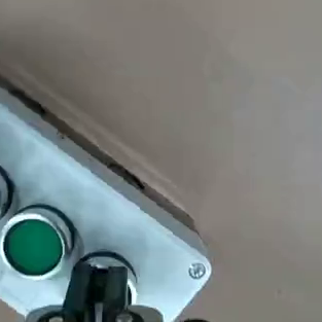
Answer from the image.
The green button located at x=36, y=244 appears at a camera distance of fifteen centimetres.
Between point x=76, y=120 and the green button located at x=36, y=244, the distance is nine centimetres.
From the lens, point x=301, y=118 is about twenty-three centimetres away.
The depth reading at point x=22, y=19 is twenty-one centimetres.
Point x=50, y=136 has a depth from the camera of seventeen centimetres.
